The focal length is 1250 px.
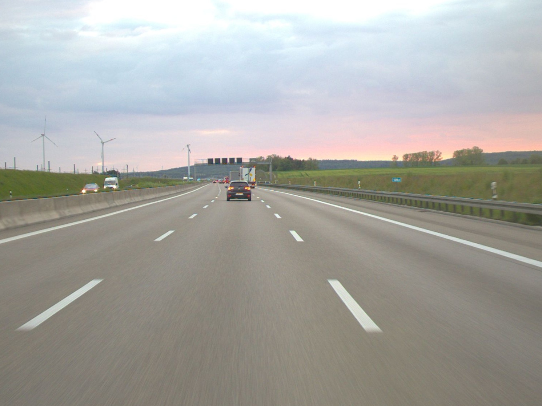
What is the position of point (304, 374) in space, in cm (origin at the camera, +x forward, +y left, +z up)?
(970, -26, -133)

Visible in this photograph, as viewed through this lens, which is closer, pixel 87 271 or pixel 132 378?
pixel 132 378

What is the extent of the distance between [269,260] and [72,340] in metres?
11.3

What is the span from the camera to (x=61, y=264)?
70.1 ft

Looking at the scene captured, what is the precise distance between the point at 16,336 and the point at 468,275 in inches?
365

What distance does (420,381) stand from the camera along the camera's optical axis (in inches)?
368

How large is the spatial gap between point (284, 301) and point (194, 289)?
1894 millimetres

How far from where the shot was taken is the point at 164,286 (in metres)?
17.4

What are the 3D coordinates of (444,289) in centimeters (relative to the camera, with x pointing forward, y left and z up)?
(1703, -236, -118)

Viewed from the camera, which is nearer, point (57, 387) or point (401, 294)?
point (57, 387)

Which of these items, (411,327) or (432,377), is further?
(411,327)

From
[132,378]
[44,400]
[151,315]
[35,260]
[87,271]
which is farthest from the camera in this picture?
[35,260]

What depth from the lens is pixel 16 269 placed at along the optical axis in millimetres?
20149

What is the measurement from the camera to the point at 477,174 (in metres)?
70.3

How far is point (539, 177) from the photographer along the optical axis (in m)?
53.4

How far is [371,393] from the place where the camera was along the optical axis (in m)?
8.81

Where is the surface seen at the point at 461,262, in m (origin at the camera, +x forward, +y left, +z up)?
(22.11, -3.37, -1.05)

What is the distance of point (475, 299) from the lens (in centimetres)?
1568

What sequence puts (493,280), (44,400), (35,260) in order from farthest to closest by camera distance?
(35,260), (493,280), (44,400)

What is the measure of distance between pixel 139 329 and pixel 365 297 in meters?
4.37

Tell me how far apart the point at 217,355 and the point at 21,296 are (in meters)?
5.89

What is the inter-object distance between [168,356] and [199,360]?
451 millimetres

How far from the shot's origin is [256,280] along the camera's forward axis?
18.3 meters
